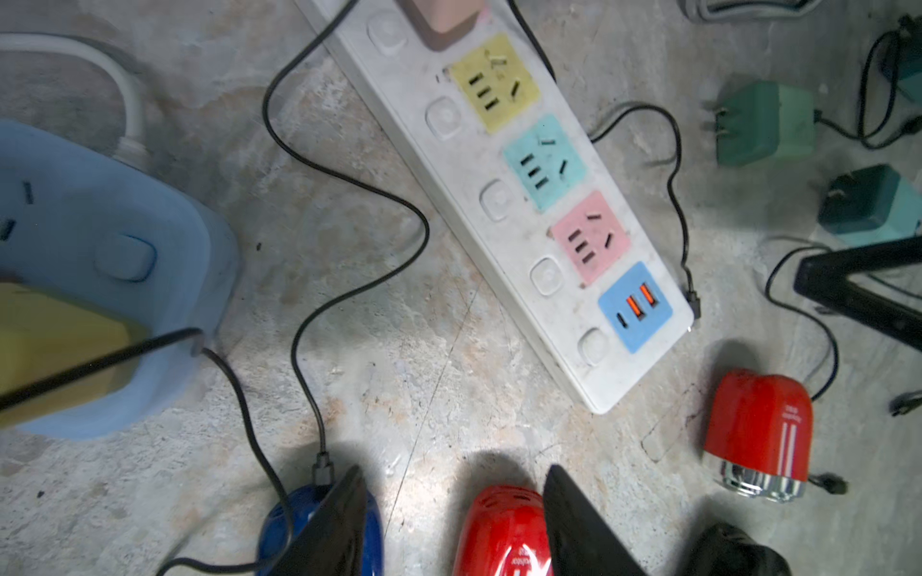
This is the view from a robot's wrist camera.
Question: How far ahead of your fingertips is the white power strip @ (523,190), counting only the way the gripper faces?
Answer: About 98 millimeters.

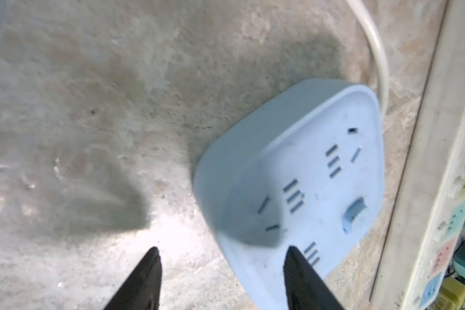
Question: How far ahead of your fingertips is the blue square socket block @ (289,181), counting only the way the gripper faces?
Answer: About 11 millimeters.

